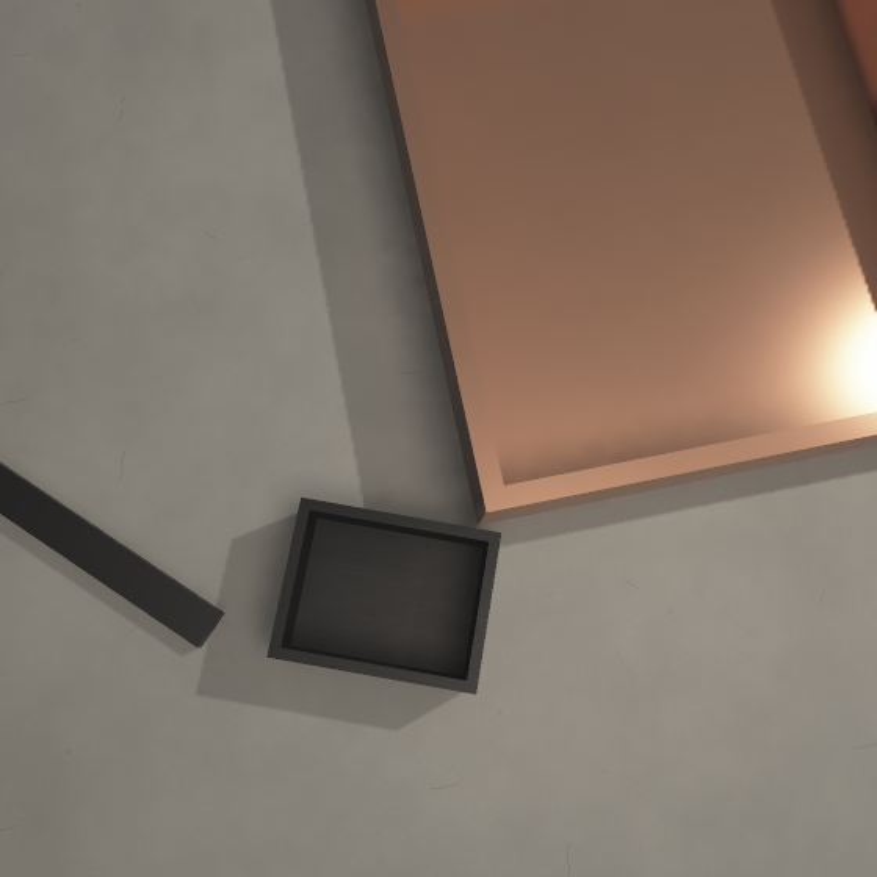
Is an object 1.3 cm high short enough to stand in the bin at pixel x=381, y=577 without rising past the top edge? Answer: yes
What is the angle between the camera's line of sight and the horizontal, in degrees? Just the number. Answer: 77
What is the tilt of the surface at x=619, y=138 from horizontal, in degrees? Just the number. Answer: 0
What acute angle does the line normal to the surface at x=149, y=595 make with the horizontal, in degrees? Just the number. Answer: 90
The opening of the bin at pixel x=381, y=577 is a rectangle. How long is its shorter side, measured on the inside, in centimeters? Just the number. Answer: 4.6
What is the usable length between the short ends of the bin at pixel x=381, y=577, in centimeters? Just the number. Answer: 6.2
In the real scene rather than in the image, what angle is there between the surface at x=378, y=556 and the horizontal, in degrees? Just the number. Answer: 0
